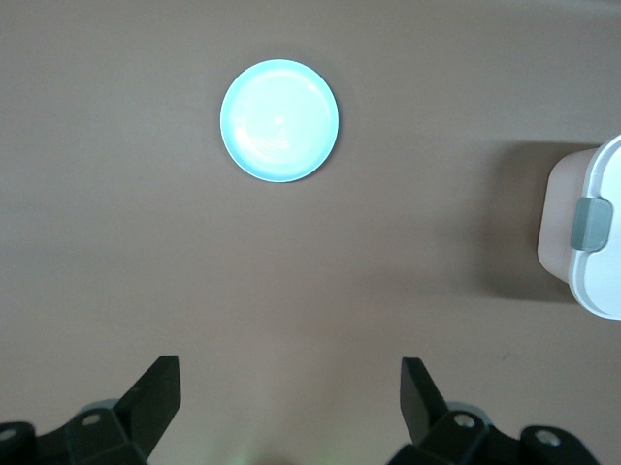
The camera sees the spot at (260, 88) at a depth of 23 inches.
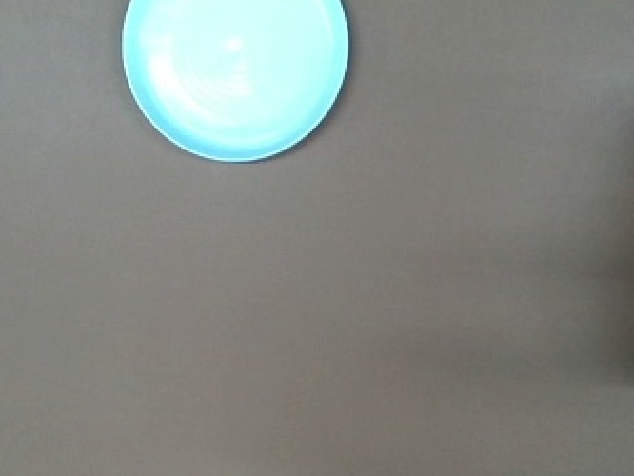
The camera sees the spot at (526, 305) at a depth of 25 inches.
